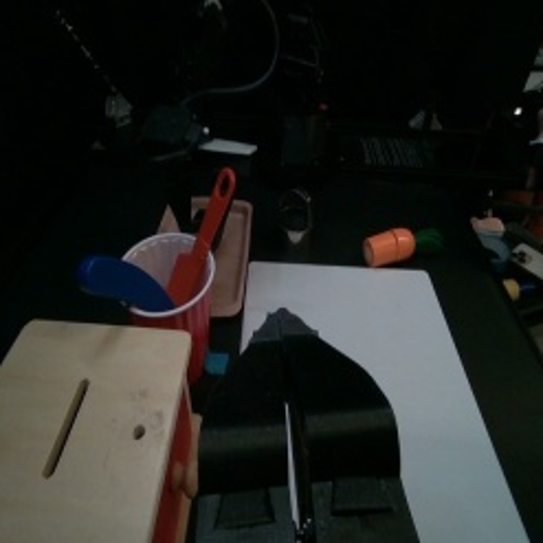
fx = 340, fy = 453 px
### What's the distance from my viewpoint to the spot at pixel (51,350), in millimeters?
About 276 mm from the camera.

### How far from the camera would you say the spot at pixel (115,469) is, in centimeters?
Close to 22.2 cm.

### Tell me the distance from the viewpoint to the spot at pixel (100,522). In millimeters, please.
Estimated at 203 mm.

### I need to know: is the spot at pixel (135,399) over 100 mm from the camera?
Yes

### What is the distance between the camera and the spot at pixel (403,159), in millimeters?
Roughly 835 mm from the viewpoint.

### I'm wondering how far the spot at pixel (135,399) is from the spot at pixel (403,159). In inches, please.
I'd say 30.5 in.

